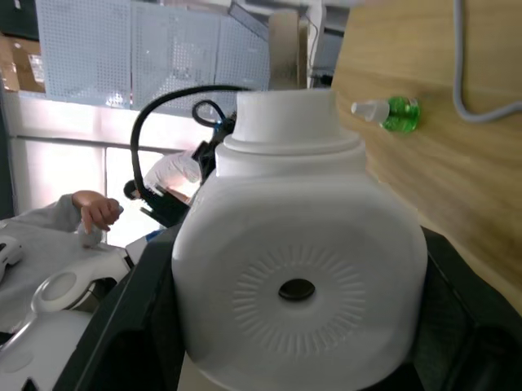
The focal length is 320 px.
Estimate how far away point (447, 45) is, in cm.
31.8
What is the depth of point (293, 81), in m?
0.073
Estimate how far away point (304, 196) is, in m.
0.062
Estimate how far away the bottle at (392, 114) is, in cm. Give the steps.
Physical size: about 7.1 cm
Endpoints: (355, 114), (419, 114)
Size in pixels = 419 - 355 = 64 px
Distance from the camera = focal length * physical size / size in pixels = 320 * 7.1 / 64 = 35.5 cm
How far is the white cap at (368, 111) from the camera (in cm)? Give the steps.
Physical size: about 4.5 cm
Endpoints: (351, 111), (389, 111)
Size in pixels = 389 - 351 = 38 px
Distance from the camera = focal length * physical size / size in pixels = 320 * 4.5 / 38 = 37.9 cm
